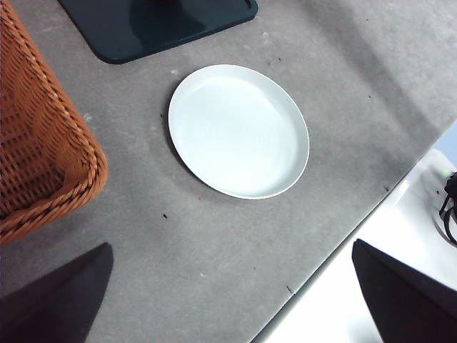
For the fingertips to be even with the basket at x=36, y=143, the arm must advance 8.0 in.
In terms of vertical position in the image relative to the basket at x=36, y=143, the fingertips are further down.
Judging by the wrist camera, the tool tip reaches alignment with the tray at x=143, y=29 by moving up.
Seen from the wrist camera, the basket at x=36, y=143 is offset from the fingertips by 7.6 in to the left.
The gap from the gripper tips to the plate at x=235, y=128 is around 12.0 in.
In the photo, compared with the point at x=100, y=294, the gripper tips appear higher.
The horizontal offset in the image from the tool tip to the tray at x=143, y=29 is 4.6 in to the left.
